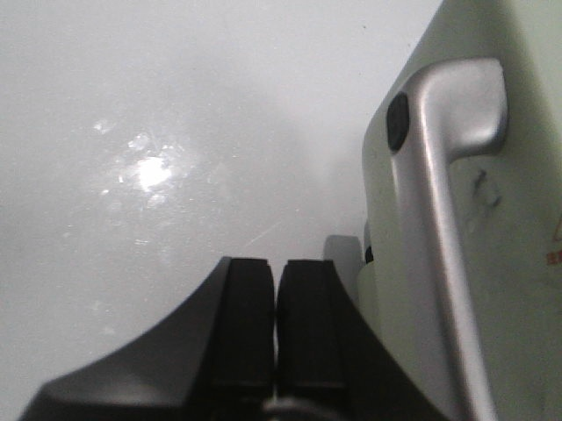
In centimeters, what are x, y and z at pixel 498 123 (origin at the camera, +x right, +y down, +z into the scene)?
(7.1, -2.2, 14.2)

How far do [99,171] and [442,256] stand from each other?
29.1 centimetres

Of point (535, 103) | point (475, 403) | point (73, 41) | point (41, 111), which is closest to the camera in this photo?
point (475, 403)

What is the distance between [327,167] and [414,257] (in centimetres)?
28.0

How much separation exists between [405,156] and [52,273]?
265 mm

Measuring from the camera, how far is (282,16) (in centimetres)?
47.8

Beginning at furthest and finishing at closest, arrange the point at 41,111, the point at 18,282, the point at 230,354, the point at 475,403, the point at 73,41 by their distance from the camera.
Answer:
1. the point at 73,41
2. the point at 41,111
3. the point at 18,282
4. the point at 475,403
5. the point at 230,354

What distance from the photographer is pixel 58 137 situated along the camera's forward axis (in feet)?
1.128

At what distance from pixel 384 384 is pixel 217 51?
1.333 ft

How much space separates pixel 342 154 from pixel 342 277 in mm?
123

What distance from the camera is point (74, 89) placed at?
0.366 m

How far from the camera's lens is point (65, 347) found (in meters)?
0.284

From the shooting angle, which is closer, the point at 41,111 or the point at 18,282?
the point at 18,282

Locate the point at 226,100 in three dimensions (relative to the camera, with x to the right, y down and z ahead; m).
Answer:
(-0.052, -0.086, 0.408)

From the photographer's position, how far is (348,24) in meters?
0.506

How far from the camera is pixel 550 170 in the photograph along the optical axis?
0.126m

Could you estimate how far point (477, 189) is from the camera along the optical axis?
15.7 cm

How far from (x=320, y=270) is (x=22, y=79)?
1.147 feet

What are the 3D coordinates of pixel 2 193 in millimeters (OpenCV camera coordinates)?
(-202, 2, 313)

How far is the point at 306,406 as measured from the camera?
0.071m

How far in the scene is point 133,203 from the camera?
33.9 centimetres

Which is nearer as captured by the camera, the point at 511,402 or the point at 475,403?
the point at 475,403

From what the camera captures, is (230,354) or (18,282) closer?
(230,354)
